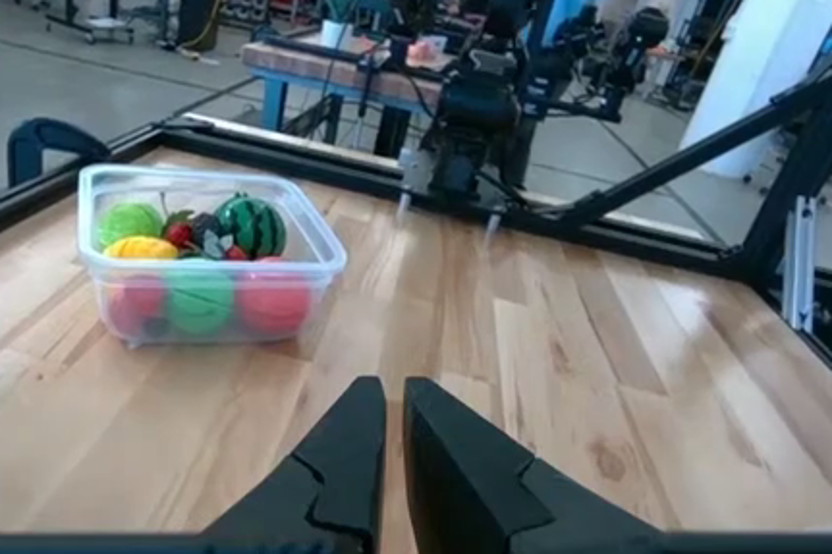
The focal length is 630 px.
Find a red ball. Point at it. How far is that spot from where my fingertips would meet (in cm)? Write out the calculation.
Where the fingertips would meet: pixel (404, 410), depth ≈ 11.0 cm
Red ball: pixel (271, 294), depth ≈ 39.8 cm
Forward = object depth - fingertip depth = 39.8 - 11.0 = 28.8 cm
Right of the fingertips ≈ -5.8 cm
Down from the fingertips ≈ -2.3 cm
Straight-line distance = √(forward² + right² + down²) = √(28.8² + (-5.8)² + (-2.3)²) = 29.5 cm
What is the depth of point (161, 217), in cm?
48.0
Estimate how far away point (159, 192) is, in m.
0.485
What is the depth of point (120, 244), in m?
0.425
